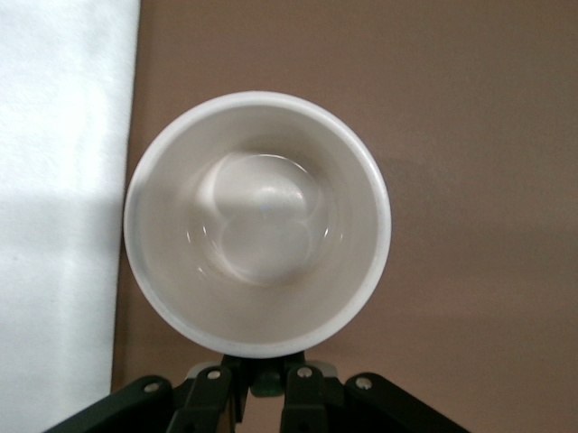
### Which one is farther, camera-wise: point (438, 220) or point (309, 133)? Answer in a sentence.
Measured from the camera, the farther of point (438, 220) and point (309, 133) is point (438, 220).

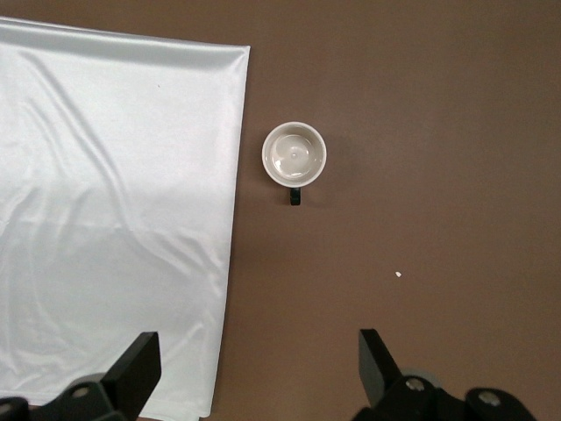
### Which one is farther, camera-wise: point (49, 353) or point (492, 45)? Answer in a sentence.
Measured from the camera, the farther of point (49, 353) and point (492, 45) is point (49, 353).

